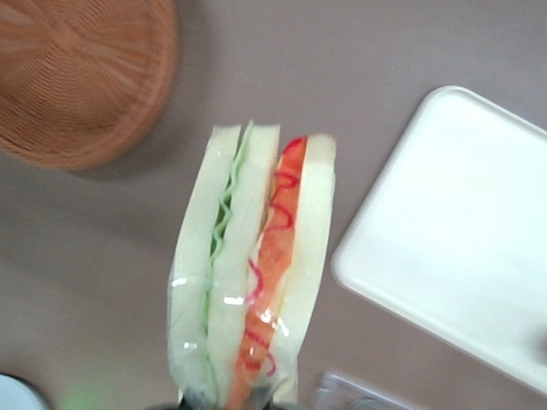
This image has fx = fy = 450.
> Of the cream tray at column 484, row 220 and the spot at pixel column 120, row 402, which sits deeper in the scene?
spot at pixel column 120, row 402
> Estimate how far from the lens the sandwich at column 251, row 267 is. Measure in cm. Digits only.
13.2
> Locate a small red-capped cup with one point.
No small red-capped cup in view
